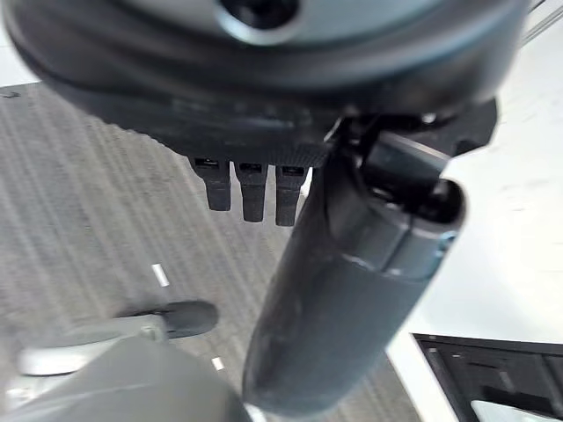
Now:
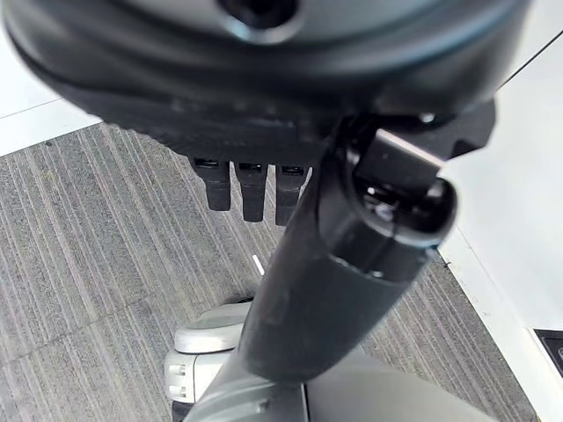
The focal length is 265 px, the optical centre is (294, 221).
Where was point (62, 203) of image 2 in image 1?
out of view
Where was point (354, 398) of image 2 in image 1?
out of view
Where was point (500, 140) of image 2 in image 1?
hidden
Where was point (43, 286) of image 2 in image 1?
out of view
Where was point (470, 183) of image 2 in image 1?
hidden
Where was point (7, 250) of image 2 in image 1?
out of view
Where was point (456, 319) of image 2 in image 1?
hidden
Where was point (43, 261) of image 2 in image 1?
out of view
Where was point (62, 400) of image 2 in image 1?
out of view
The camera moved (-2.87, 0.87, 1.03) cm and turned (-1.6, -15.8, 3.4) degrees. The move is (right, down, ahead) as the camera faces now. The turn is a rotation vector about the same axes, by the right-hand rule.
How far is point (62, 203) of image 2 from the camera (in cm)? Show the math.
Same point in image 1: out of view, so can't triangulate
Depth ≈ 57.0 cm
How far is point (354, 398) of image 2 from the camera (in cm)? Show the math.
Same point in image 1: out of view, so can't triangulate
Depth ≈ 7.6 cm
